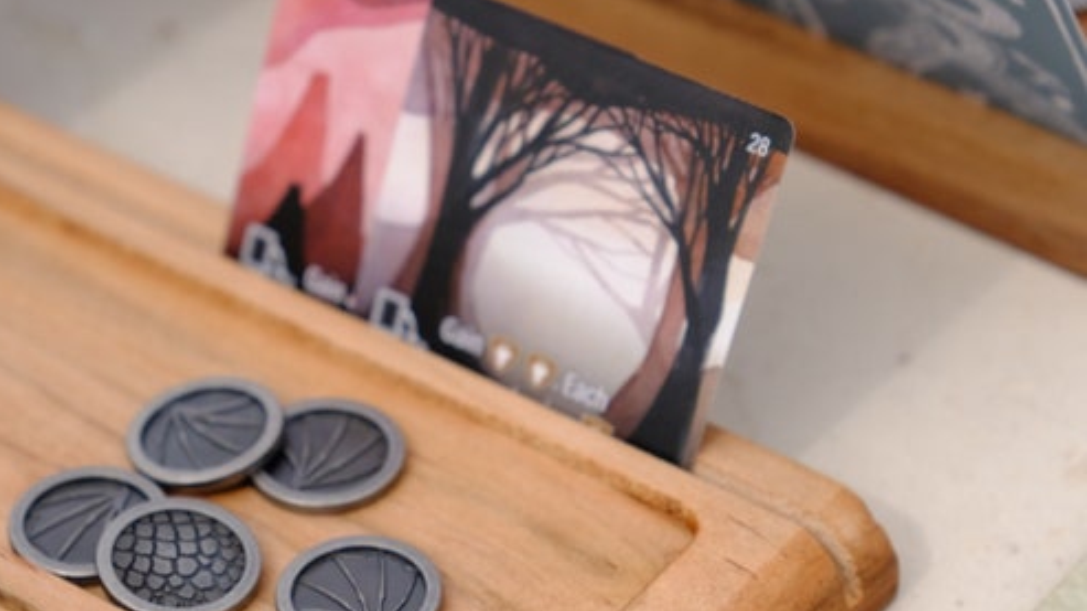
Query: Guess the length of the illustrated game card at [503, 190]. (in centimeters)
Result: I make the illustrated game card at [503, 190] about 6.8 cm.
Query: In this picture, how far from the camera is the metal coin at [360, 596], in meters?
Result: I'd say 0.416 m.
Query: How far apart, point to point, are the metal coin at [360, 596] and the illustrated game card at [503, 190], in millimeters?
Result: Estimated: 59 mm.
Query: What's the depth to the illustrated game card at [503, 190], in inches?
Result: It's roughly 17.2 in from the lens.
